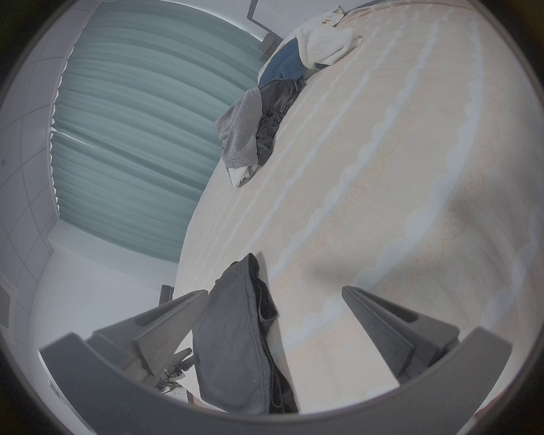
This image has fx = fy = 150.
Q1. Out of the surface at (257, 240) and the surface at (309, 166), which is closer in? Use a full sentence.
A1. Of the surface at (257, 240) and the surface at (309, 166), the lower depth value goes to the surface at (309, 166).

Q2. How far back from the lens is the surface at (248, 86)? Roughly is fine. Use a full sentence.
A2. The distance from the camera to the surface at (248, 86) is 109 cm.

Q3. What distance separates the surface at (309, 166) from the surface at (257, 240)? Roughly is fine. Use a full sentence.
A3. The vector from the surface at (309, 166) to the surface at (257, 240) has a length of 13 cm.

Q4. Tell me the distance from the viewpoint to the surface at (363, 99). Roughly is fine. Use a full sentence.
A4. The surface at (363, 99) has a depth from the camera of 14 cm.

Q5. Checking: how far is the surface at (180, 251) from my camera right now? Roughly is fine. Use a full sentence.
A5. The surface at (180, 251) lies at roughly 221 cm from the camera.

Q6. the depth at the surface at (271, 198)? Roughly is fine. Use a full sentence.
A6. The range from the camera to the surface at (271, 198) is 24 cm.

